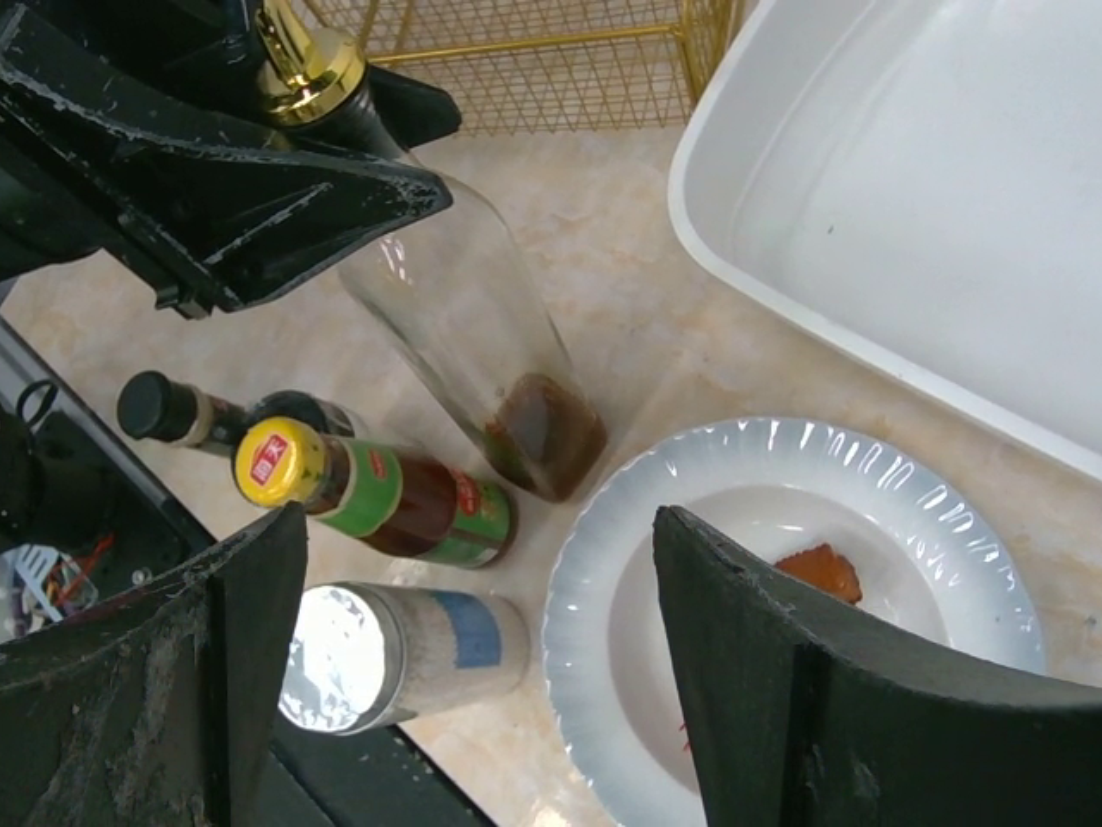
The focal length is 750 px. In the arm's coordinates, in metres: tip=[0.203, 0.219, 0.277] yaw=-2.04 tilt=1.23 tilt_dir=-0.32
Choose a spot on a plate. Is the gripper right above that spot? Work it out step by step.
Plate: pixel (794, 483)
Spot straight below the gripper: (685, 612)
Offset right in the image ≈ 0.060 m
Offset up in the image ≈ 0.054 m
Image right, in the arm's axes = (cos(yaw), sin(yaw)) = (cos(-2.04), sin(-2.04)) = (-0.452, -0.892)
Image up, in the arm's axes = (-sin(yaw), cos(yaw)) = (0.892, -0.452)
Move = offset right × image right + offset up × image up = 0.060 × (-0.452, -0.892) + 0.054 × (0.892, -0.452) = (0.021, -0.078) m
Target = tip + move = (0.203, 0.219) + (0.021, -0.078) = (0.224, 0.141) m
Distance to move = √(0.021² + (-0.078)²) = 0.081 m
Lined up (within 0.02 m)? 0.081 ≥ 0.02, so no
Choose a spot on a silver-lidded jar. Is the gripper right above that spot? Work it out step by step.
Silver-lidded jar: pixel (403, 653)
Spot straight below the gripper: (685, 612)
Offset right in the image ≈ -0.089 m
Offset up in the image ≈ -0.023 m
Image right, in the arm's axes = (cos(yaw), sin(yaw)) = (cos(-2.04), sin(-2.04)) = (-0.452, -0.892)
Image up, in the arm's axes = (-sin(yaw), cos(yaw)) = (0.892, -0.452)
Move = offset right × image right + offset up × image up = -0.089 × (-0.452, -0.892) + (-0.023) × (0.892, -0.452) = (0.020, 0.090) m
Target = tip + move = (0.203, 0.219) + (0.020, 0.090) = (0.223, 0.309) m
Distance to move = √(0.020² + 0.090²) = 0.092 m
Lined up (within 0.02 m)? 0.092 ≥ 0.02, so no
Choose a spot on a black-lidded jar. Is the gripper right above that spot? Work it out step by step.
Black-lidded jar: pixel (176, 414)
Spot straight below the gripper: (685, 612)
Offset right in the image ≈ -0.266 m
Offset up in the image ≈ 0.111 m
Image right, in the arm's axes = (cos(yaw), sin(yaw)) = (cos(-2.04), sin(-2.04)) = (-0.452, -0.892)
Image up, in the arm's axes = (-sin(yaw), cos(yaw)) = (0.892, -0.452)
Move = offset right × image right + offset up × image up = -0.266 × (-0.452, -0.892) + 0.111 × (0.892, -0.452) = (0.219, 0.187) m
Target = tip + move = (0.203, 0.219) + (0.219, 0.187) = (0.422, 0.406) m
Distance to move = √(0.219² + 0.187²) = 0.288 m
Lined up (within 0.02 m)? 0.288 ≥ 0.02, so no
